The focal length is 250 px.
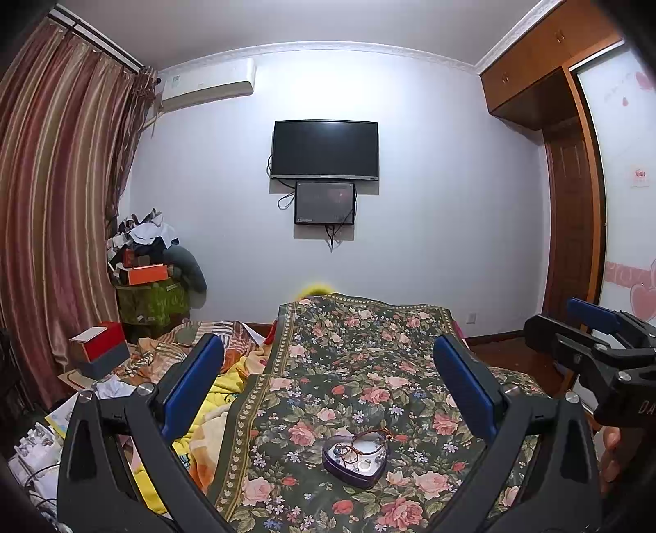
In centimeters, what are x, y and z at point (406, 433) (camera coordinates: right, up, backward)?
(13.9, -30.5, -36.4)

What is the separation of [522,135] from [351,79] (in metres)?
1.663

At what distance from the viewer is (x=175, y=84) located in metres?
1.409

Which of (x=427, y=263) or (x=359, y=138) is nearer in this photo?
(x=359, y=138)

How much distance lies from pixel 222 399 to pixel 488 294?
2.057 m

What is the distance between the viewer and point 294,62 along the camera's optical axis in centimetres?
153.9

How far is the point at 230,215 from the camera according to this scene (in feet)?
5.561

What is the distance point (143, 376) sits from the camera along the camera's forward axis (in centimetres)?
62.9

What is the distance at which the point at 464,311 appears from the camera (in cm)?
182.1

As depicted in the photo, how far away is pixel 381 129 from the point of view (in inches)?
63.94

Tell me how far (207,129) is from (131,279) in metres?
1.251

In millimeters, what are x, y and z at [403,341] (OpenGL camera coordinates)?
(276, -286, -876)

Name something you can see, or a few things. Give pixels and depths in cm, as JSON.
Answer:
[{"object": "purple heart-shaped tin", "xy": [355, 456], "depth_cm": 29.5}, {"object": "dark floral bedspread", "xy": [369, 357], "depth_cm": 69.6}]

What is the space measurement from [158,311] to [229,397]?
3.736 ft

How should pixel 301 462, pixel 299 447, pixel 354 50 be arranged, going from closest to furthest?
1. pixel 301 462
2. pixel 299 447
3. pixel 354 50

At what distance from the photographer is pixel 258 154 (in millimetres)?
1642

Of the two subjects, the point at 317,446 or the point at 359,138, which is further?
the point at 359,138

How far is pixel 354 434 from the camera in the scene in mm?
362
